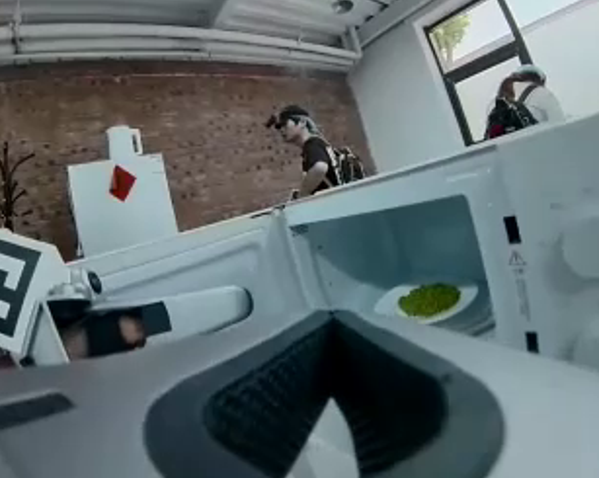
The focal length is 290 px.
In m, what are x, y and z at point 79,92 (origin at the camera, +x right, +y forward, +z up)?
(-1.566, 1.653, 0.914)

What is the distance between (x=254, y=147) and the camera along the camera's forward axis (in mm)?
2392

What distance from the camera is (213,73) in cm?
219.3

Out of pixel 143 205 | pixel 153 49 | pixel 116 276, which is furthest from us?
pixel 153 49

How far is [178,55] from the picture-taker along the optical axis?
1.928 metres

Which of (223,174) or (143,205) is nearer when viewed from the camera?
(143,205)

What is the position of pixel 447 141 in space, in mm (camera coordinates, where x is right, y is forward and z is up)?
(1379, 2422, 865)

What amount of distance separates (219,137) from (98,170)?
1119 millimetres

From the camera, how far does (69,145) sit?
1.649 m

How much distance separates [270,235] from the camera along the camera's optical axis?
1.255 ft

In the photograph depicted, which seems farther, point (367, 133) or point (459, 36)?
point (367, 133)

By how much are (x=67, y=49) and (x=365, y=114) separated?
2.816 metres

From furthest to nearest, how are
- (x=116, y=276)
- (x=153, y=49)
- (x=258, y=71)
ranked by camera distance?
(x=258, y=71) → (x=153, y=49) → (x=116, y=276)

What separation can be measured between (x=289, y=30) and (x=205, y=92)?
3.532 ft

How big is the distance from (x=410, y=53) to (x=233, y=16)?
5.582 feet

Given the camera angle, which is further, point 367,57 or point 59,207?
point 367,57

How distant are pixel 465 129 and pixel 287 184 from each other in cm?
172.9

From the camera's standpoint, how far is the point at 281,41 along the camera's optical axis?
2.135 m

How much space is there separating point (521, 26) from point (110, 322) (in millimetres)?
2930

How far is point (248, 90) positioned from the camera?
2.370m

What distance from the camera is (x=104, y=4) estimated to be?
1.458 m

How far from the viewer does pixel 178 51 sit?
1.906m

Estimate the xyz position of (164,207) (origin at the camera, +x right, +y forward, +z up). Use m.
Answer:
(-0.696, 1.481, 0.140)
